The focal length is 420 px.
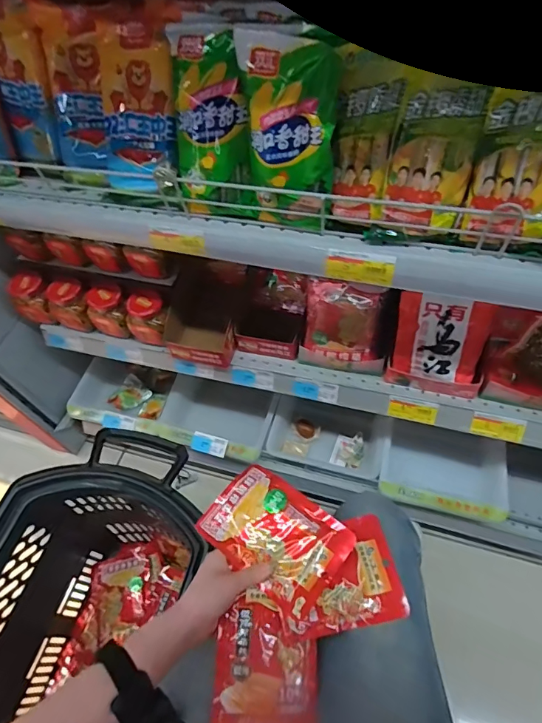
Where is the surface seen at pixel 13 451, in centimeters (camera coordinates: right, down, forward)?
(-75.6, 26.4, 124.9)

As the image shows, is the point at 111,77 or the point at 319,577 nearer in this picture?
the point at 319,577

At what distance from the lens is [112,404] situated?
1.057m

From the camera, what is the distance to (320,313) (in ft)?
2.338

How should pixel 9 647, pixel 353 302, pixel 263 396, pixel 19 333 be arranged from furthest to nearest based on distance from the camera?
1. pixel 263 396
2. pixel 19 333
3. pixel 9 647
4. pixel 353 302

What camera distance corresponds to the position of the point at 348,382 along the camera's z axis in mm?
761

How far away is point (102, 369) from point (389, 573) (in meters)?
0.868

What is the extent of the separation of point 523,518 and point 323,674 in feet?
2.075

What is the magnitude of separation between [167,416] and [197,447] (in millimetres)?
149

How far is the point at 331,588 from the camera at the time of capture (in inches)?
19.20

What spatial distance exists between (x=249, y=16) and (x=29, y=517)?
2.621 ft

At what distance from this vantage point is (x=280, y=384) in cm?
79.3

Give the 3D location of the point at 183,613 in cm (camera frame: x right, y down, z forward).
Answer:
(-8.8, 25.3, 42.8)

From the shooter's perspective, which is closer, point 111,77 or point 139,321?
point 111,77

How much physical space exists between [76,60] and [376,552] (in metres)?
0.721

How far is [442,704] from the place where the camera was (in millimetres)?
446

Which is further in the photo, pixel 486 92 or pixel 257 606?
pixel 257 606

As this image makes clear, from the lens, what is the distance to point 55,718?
0.344m

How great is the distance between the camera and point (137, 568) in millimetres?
900

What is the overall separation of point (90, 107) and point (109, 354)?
44.2cm

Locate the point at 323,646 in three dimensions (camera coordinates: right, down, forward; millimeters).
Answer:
(58, 314, 469)

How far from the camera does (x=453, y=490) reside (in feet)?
3.204

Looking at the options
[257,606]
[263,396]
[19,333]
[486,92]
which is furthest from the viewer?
[263,396]
